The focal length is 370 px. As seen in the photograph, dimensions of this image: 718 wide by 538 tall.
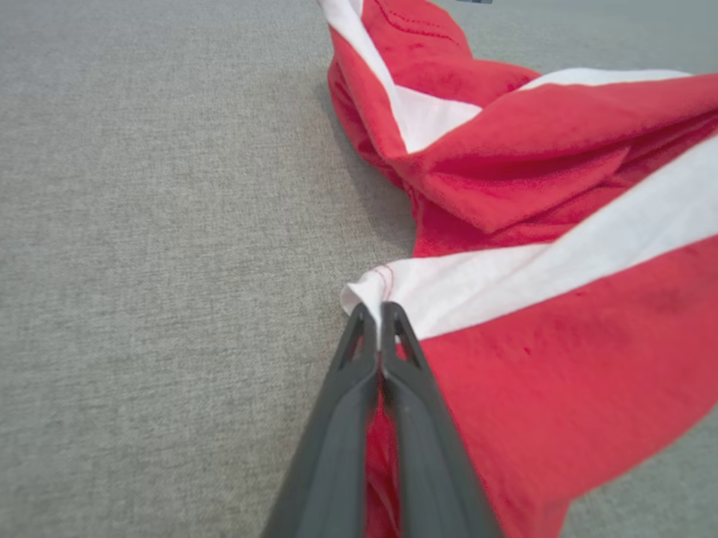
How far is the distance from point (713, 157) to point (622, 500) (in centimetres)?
13.4

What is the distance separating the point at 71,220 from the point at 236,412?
9.4 cm

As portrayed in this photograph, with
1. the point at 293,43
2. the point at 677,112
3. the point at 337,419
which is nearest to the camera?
the point at 337,419

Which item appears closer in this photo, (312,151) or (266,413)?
(266,413)

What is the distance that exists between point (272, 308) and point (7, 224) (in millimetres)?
100

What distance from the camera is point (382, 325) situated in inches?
3.64

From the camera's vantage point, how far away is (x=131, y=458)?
98 millimetres

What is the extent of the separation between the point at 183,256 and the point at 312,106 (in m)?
0.099

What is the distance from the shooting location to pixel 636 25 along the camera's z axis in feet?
1.069

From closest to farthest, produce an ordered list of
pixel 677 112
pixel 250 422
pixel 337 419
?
1. pixel 337 419
2. pixel 250 422
3. pixel 677 112

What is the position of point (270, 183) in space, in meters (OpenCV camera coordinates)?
(-0.035, -0.034, 0.152)

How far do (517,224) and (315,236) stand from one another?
74mm

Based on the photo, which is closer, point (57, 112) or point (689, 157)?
point (689, 157)

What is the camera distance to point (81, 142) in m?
0.158

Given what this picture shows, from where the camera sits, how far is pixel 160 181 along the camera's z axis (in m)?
0.149

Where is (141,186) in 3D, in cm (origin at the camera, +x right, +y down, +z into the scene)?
(-8.3, -3.1, 14.7)

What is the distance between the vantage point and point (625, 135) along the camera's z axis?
0.406ft

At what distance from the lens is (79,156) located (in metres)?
0.154

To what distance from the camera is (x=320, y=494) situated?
55 mm

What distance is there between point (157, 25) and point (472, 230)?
0.744ft

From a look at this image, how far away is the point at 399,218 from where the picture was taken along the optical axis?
147 millimetres

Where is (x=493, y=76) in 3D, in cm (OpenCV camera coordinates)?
(5.1, -7.3, 13.6)

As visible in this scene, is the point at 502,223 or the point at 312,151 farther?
the point at 312,151
